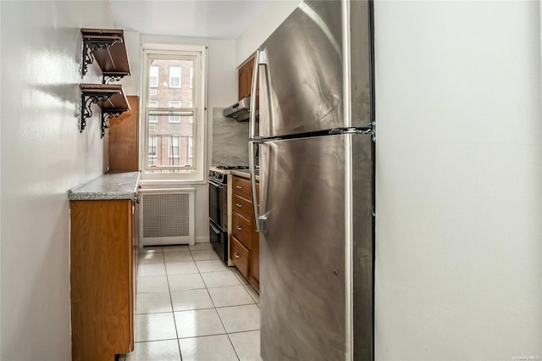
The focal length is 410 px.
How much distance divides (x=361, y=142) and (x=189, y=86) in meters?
4.47

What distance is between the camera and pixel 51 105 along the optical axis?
167cm

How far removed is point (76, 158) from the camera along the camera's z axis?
2361 mm

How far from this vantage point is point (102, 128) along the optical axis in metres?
3.80

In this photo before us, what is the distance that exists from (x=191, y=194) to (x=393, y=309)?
14.0ft

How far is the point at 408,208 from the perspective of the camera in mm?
1229

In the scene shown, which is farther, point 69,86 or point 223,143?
point 223,143

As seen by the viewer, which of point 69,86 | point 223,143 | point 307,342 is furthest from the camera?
point 223,143

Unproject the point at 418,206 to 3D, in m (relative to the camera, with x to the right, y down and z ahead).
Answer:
(0.43, 0.07, 1.18)

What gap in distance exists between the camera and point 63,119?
1950 mm

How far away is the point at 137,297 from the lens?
3.34 meters

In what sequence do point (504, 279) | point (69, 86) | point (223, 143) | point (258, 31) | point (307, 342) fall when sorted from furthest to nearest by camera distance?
point (223, 143) > point (258, 31) > point (69, 86) > point (307, 342) > point (504, 279)

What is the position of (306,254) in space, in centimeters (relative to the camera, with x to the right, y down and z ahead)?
(14, 30, 167)

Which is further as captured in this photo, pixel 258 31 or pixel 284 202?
pixel 258 31

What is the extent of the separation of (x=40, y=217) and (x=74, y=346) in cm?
92

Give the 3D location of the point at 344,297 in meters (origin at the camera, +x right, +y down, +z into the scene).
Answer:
(0.25, 0.41, 1.43)

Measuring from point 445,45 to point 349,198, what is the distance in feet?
1.83

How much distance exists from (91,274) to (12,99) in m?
1.15

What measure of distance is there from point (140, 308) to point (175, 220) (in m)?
2.31

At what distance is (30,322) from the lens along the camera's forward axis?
1.33 m

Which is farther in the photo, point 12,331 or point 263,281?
point 263,281

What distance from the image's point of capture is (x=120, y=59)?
3.16 metres

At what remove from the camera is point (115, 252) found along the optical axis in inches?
82.4
